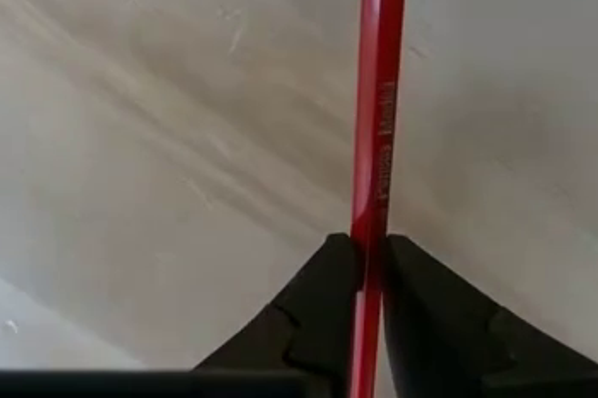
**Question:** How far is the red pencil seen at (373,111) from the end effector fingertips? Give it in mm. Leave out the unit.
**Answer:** 33

